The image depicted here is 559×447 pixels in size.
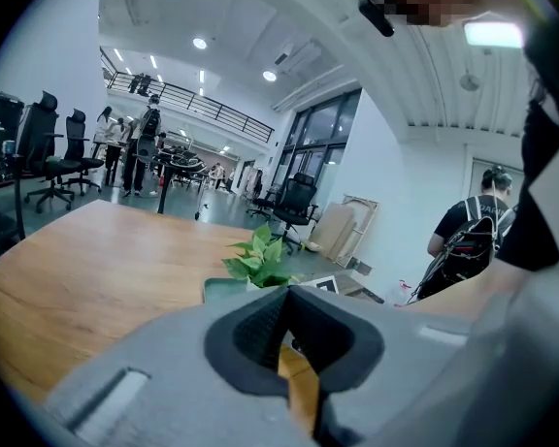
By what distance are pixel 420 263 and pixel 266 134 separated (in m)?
7.16

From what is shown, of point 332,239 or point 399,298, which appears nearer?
point 399,298

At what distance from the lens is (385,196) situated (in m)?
2.04

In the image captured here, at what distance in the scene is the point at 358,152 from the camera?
2.55 metres

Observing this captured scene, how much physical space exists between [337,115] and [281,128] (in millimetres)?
2863

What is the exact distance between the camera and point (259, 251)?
363mm

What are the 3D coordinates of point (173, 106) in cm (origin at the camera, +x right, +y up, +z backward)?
(-393.8, 417.1, -377.0)

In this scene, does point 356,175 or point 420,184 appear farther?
point 356,175

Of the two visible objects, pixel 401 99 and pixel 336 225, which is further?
pixel 336 225

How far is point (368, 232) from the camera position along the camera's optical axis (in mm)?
2216

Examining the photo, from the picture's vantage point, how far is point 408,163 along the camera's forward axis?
1740 millimetres

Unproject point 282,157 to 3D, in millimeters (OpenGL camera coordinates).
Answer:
(120, 2785, -5827)

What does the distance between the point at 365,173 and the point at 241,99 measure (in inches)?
242.19

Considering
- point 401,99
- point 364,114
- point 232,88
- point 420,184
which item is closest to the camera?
point 401,99

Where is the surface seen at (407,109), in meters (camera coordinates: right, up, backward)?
(1.824, 1.655, -1.315)

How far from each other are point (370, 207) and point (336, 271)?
3.928ft

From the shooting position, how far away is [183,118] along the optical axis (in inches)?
165.96

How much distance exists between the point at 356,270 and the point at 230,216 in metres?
2.64

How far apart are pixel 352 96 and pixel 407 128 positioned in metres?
2.77

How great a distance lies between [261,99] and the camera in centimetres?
542.9

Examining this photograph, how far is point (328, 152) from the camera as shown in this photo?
147.61 inches

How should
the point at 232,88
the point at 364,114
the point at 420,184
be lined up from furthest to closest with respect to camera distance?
the point at 232,88, the point at 364,114, the point at 420,184

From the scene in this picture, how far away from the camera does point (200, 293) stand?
36.1 cm
